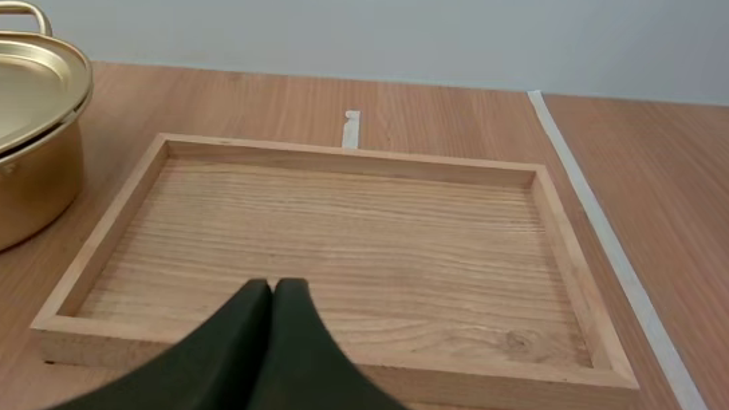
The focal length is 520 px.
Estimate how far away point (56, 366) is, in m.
0.234
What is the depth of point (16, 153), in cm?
25.2
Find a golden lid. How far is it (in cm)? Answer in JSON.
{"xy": [23, 82], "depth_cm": 30.3}
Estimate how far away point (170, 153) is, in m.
0.349
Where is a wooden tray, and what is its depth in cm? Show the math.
Position in the image: (445, 269)
Opposite edges: (83, 246), (599, 295)
Span in pixels = sqrt((599 - 83)**2 + (295 - 246)**2) = 518 px
Actual span ~ 25.8 cm
Depth = focal length * actual span / span in pixels = 520 * 25.8 / 518 = 25.9 cm
